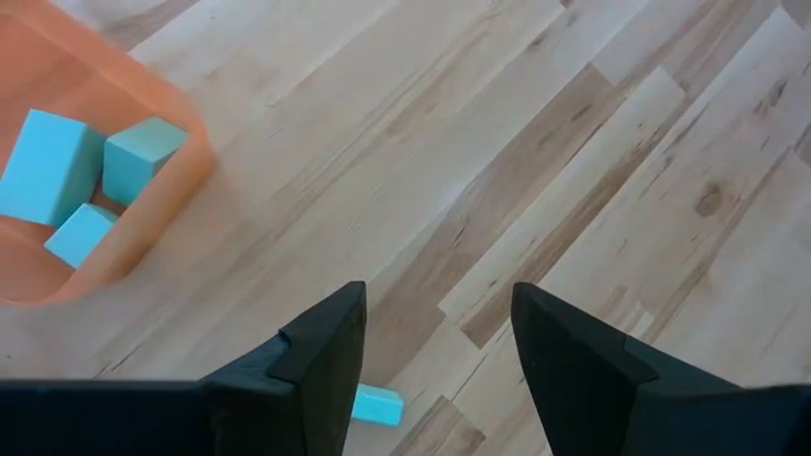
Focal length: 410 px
the teal block at column 378, row 407 left or right of hand	left
the orange tray at column 152, row 215 lateral side	left
TCP vertical move in camera frame for the teal block at column 378, row 407	down
